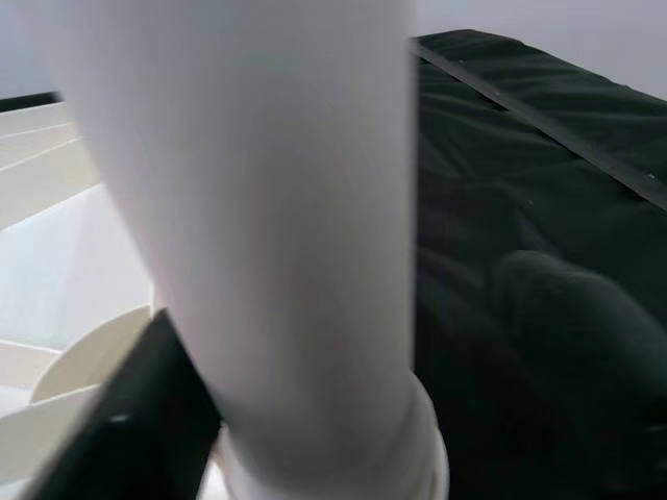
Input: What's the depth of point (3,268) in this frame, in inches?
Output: 10.0 inches
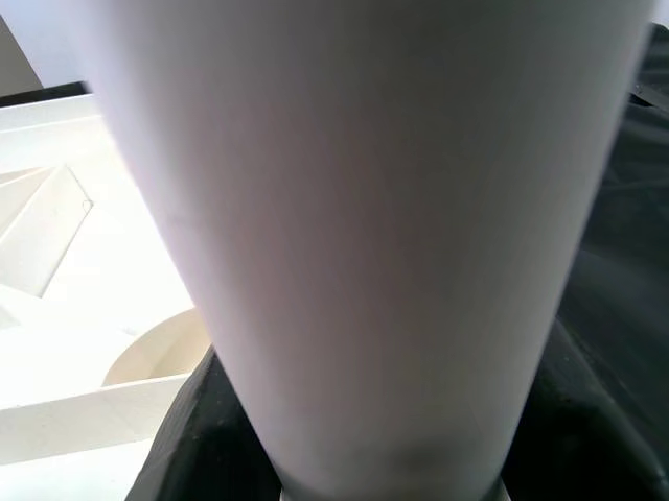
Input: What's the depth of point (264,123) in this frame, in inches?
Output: 1.5 inches
